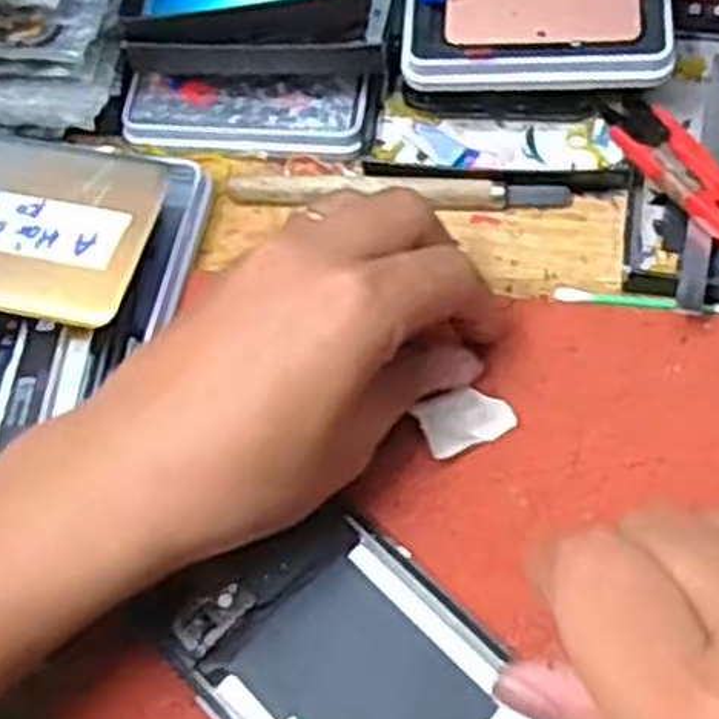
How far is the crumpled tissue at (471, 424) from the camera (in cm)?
36.5
